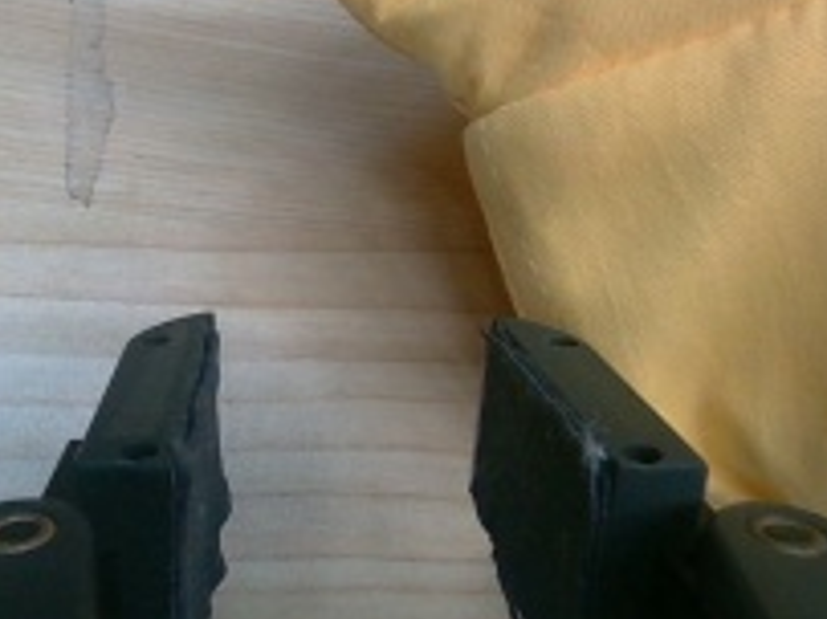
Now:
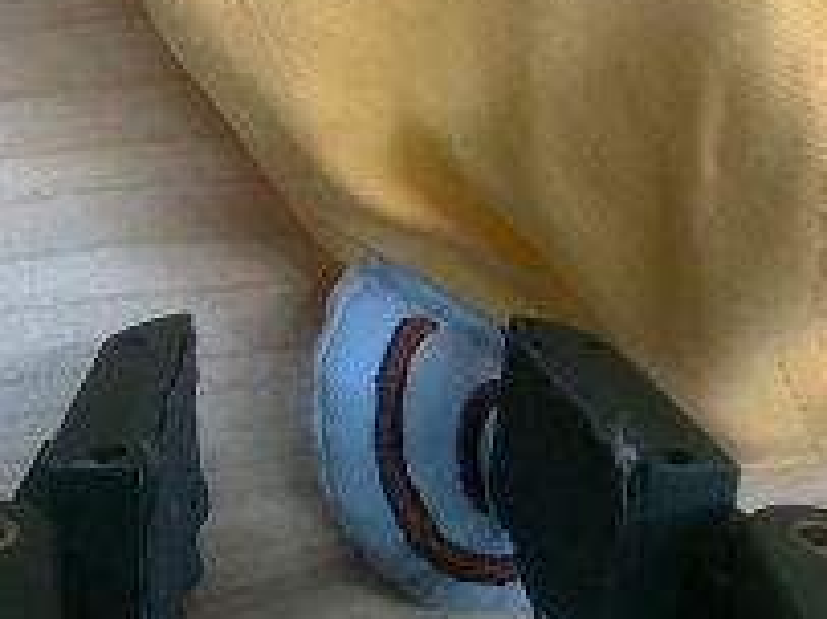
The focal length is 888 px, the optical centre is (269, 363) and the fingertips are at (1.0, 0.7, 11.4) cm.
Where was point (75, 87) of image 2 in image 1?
[377, 304]
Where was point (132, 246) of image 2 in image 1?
[417, 451]
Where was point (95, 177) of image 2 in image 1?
[390, 385]
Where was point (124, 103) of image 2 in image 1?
[415, 324]
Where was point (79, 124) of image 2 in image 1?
[377, 336]
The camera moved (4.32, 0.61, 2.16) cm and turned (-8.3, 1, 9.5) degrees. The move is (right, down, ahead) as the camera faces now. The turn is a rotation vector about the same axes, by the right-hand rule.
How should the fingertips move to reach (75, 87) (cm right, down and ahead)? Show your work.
Same point in image 1: (377, 304)
Lens distortion: small
Corrected for the turn = (377, 304) rotated by (8.3, -1, -9.5) degrees = (341, 157)
Disparity in x = 341 - 75 = 266 px
Pixels from centre = 341 - 269 = 72 px
Depth = (focal length * move right - pixels from centre * move ahead) / disparity = (888 * 4.32 - 72 * 2.16) / 266 = (3836.16 - 155.52) / 266 = 3680.64 / 266 = 13.8 cm
Right of the camera = (x - centre x) * depth / focal length = (75 - 269) * 13.8 / 888 = -3.0 cm
Down from the camera = (y - centre y) * depth / focal length = (87 - 363) * 13.8 / 888 = -4.3 cm
Offset = (right, down, depth) - fingertips = (-3.0, -4.3, 13.8) - (1.0, 0.7, 11.4) = (-4.0, -5.0, 2.4) cm
Between the fingers? no
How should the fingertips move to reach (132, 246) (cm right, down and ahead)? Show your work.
Same point in image 1: (417, 451)
Lens distortion: small
Corrected for the turn = (417, 451) rotated by (8.3, -1, -9.5) degrees = (403, 298)
Disparity in x = 403 - 132 = 271 px
Pixels from centre = 403 - 269 = 134 px
Depth = (focal length * move right - pixels from centre * move ahead) / disparity = (888 * 4.32 - 134 * 2.16) / 271 = (3836.16 - 289.44) / 271 = 3546.72 / 271 = 13.1 cm
Right of the camera = (x - centre x) * depth / focal length = (132 - 269) * 13.1 / 888 = -2.0 cm
Down from the camera = (y - centre y) * depth / focal length = (246 - 363) * 13.1 / 888 = -1.7 cm
Offset = (right, down, depth) - fingertips = (-2.0, -1.7, 13.1) - (1.0, 0.7, 11.4) = (-3.0, -2.4, 1.7) cm
Between the fingers? no
